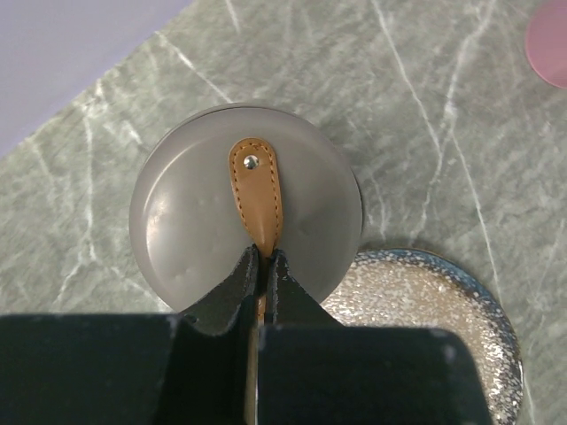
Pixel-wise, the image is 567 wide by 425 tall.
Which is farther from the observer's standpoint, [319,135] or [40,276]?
[40,276]

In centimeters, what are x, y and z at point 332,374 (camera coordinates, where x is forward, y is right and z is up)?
(3.1, 0.5, -1.4)

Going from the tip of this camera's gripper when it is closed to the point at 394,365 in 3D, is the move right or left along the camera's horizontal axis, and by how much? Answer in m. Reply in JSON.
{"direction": "right", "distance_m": 0.016}

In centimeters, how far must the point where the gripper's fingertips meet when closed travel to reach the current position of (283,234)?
1.1

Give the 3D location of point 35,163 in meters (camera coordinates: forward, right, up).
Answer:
(0.394, -0.283, 0.059)

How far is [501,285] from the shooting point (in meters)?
0.373

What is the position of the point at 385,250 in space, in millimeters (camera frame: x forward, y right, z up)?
(357, 107, -36)

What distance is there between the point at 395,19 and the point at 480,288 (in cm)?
30.0

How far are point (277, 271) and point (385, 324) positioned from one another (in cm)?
29.4

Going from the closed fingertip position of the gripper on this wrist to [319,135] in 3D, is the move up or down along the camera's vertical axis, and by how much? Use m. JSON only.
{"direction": "up", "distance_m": 0.053}

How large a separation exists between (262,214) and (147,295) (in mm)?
302

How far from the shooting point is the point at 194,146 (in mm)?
144

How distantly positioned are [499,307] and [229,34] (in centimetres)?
40.8

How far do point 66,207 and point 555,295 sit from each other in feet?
1.813

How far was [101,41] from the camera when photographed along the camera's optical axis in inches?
14.37

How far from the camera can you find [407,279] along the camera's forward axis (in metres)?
0.368

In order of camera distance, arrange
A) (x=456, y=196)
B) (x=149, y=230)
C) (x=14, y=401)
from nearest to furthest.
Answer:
(x=14, y=401)
(x=149, y=230)
(x=456, y=196)

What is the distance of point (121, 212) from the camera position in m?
0.391

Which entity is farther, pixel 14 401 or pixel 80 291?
pixel 80 291

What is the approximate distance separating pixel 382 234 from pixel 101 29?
1.189 feet

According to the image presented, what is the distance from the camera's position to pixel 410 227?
0.377 meters

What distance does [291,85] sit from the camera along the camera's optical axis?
1.246ft

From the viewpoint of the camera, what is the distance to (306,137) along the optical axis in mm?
150

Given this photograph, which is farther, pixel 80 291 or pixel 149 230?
pixel 80 291

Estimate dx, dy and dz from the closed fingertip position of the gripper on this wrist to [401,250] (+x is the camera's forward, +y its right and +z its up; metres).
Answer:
(0.206, 0.129, -0.019)

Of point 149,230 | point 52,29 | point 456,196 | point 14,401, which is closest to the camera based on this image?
point 14,401

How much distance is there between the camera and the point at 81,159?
1.286ft
